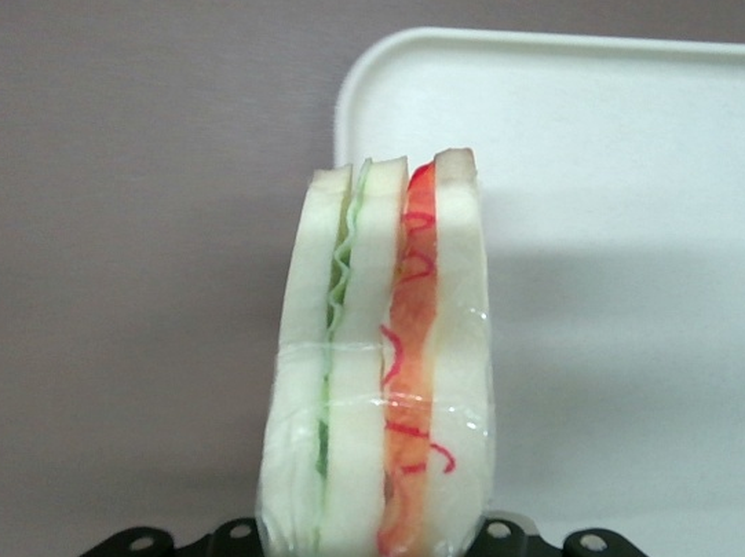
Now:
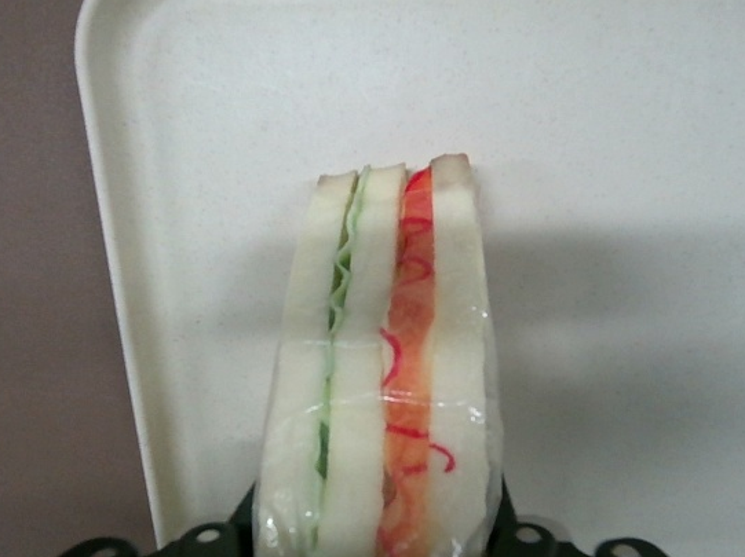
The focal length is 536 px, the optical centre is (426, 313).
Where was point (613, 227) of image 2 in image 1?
[721, 263]
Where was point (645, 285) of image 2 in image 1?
[740, 309]
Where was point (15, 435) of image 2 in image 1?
[230, 391]
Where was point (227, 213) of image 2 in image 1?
hidden
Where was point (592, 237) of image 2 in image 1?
[705, 269]
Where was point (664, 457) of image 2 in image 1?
[739, 445]
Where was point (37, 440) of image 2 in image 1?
[246, 397]
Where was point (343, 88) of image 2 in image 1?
[531, 142]
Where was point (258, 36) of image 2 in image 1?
[472, 98]
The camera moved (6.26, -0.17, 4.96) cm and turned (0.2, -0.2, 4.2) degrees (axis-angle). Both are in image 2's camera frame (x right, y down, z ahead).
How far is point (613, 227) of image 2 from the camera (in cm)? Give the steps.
Same point in image 1: (721, 263)
Lens distortion: small
With the camera's turn undone = (721, 263) rotated by (-0.2, 0.2, -4.2) degrees = (719, 243)
Disparity in x = 719 − 613 = 106 px
Pixels from centre = 719 − 426 = 293 px
Depth = (focal length × move right − pixels from centre × move ahead) ÷ disparity = (536 × 6.26 − 293 × 4.96) ÷ 106 = (3355.36 − 1453.28) ÷ 106 = 1902.08 ÷ 106 = 17.9 cm
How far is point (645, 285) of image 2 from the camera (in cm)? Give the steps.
Same point in image 1: (740, 309)
Lens distortion: small
With the camera's turn undone = (740, 309) rotated by (-0.2, 0.2, -4.2) degrees = (741, 288)
Disparity in x = 741 − 645 = 96 px
Pixels from centre = 741 − 426 = 315 px
Depth = (focal length × move right − pixels from centre × move ahead) ÷ disparity = (536 × 6.26 − 315 × 4.96) ÷ 96 = (3355.36 − 1562.4) ÷ 96 = 1792.96 ÷ 96 = 18.7 cm
